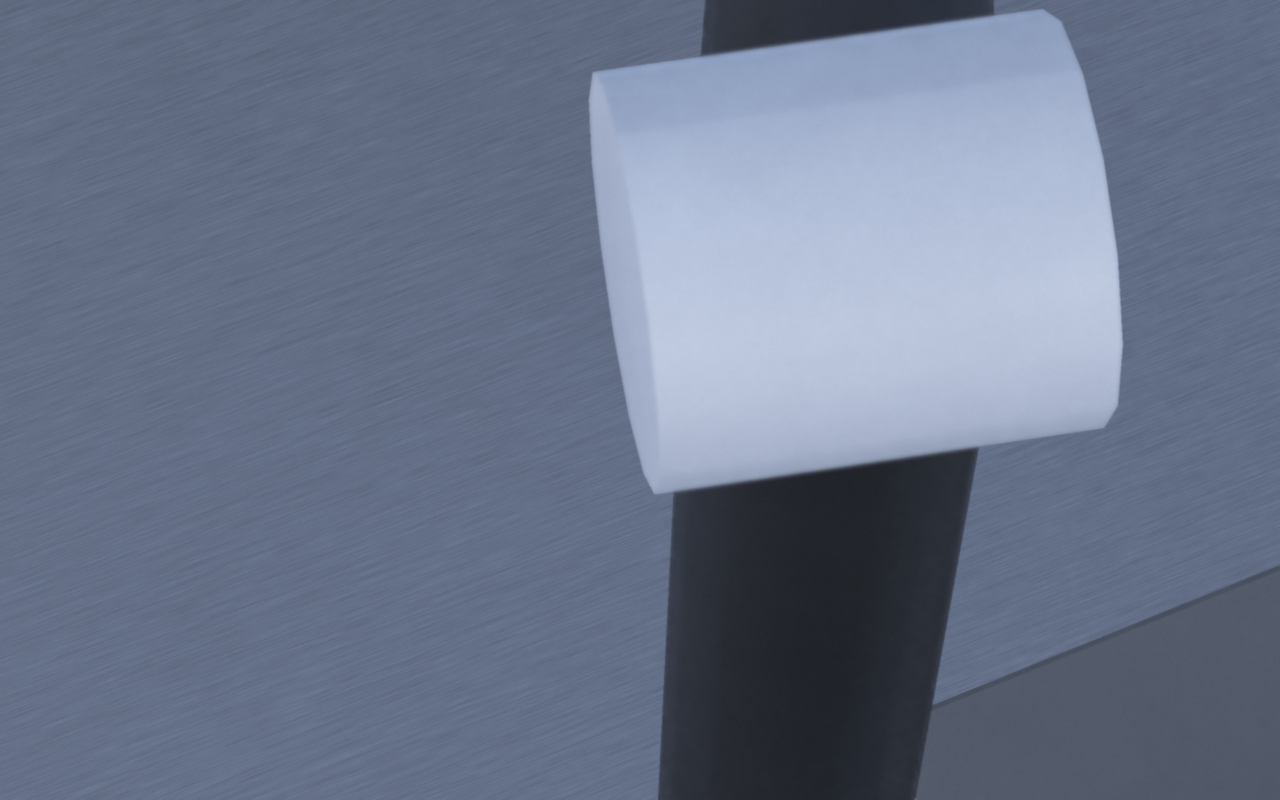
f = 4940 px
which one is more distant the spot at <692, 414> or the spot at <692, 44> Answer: Probably the spot at <692, 44>.
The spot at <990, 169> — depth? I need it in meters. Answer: About 0.64 m from the camera.
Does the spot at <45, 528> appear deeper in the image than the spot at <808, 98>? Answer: yes
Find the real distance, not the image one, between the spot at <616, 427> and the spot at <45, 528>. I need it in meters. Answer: About 0.25 m, straight-line.
